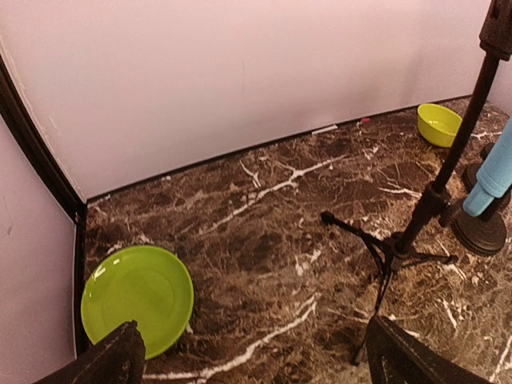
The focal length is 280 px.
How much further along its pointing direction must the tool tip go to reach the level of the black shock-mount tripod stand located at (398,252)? 14.1 cm.
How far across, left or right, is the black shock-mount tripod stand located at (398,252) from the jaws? 14.9 cm right.
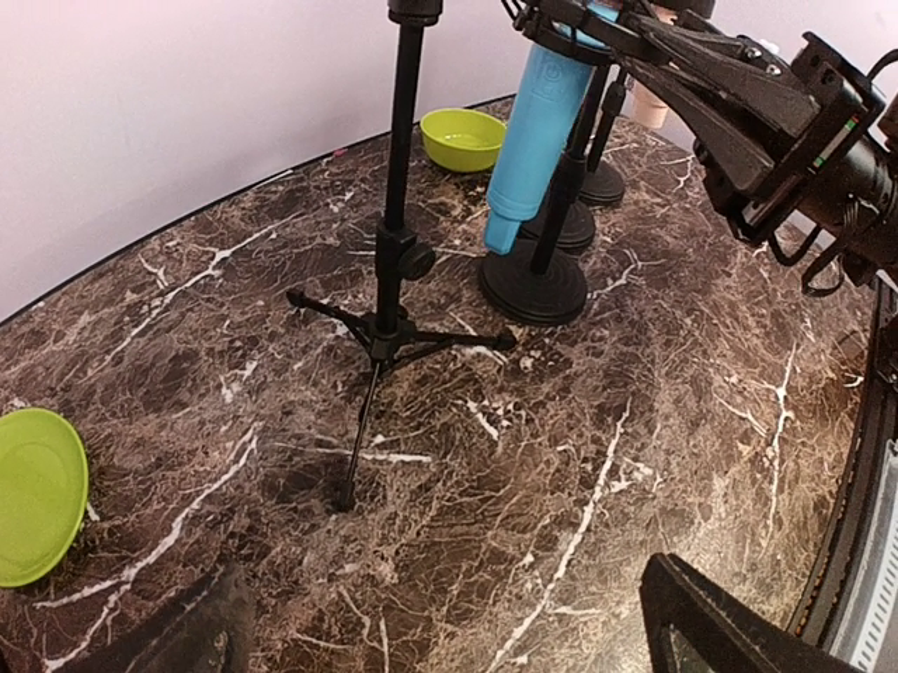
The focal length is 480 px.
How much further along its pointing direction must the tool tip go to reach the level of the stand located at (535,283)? 36.7 cm.
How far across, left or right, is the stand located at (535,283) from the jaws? 8.7 cm right.
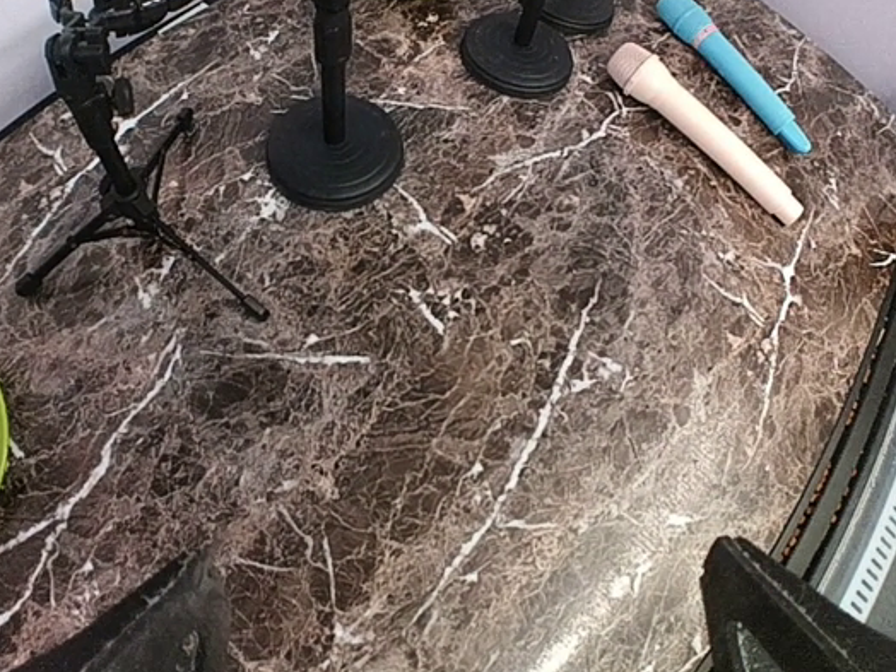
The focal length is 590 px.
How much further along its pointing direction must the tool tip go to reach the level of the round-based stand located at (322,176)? 35.7 cm.
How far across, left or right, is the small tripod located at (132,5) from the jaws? 18.0 cm left.
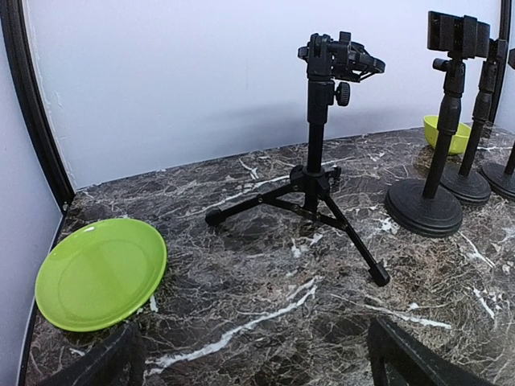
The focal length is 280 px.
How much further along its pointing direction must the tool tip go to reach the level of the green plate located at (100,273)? 12.6 cm.
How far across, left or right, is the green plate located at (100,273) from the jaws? 15.4 cm left.
